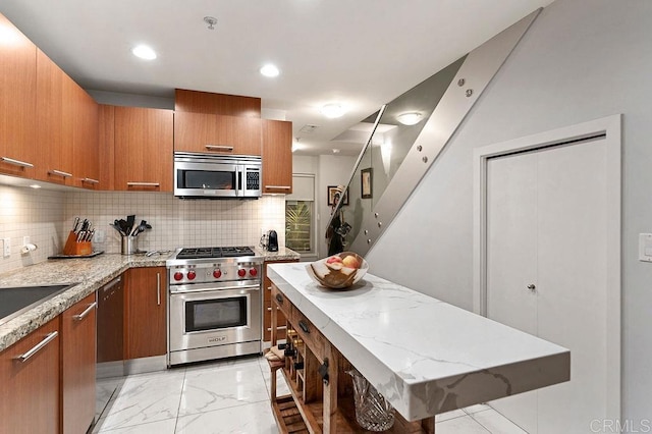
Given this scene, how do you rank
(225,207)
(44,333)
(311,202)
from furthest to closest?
(311,202), (225,207), (44,333)

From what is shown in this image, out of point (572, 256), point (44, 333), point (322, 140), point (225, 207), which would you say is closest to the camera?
point (44, 333)

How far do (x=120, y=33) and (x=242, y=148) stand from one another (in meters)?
1.38

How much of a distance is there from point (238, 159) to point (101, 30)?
4.85 ft

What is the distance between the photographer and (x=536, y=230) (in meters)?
2.13

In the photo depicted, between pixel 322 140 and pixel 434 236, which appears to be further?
pixel 322 140

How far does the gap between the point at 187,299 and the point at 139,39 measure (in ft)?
6.87

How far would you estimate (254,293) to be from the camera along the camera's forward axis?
319 cm

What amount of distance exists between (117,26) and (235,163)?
4.77 ft

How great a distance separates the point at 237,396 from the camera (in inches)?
102

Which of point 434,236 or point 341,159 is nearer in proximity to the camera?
point 434,236

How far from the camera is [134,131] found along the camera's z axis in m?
3.14

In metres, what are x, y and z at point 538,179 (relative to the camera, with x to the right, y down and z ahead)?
(1.34, -0.23, 2.11)

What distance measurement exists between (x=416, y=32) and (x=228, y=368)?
10.3 ft

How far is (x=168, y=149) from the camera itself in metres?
3.24

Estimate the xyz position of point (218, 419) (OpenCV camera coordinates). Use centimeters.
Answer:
(-74, 139, 230)

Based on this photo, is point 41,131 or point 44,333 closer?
point 44,333

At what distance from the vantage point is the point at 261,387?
2.72 meters

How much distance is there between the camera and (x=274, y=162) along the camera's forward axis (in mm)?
3572

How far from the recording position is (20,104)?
186 centimetres

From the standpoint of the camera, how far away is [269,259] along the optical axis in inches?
126

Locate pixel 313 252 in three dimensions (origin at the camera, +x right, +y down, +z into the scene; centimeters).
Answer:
(-27, 74, 707)

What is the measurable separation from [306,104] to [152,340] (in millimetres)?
2826
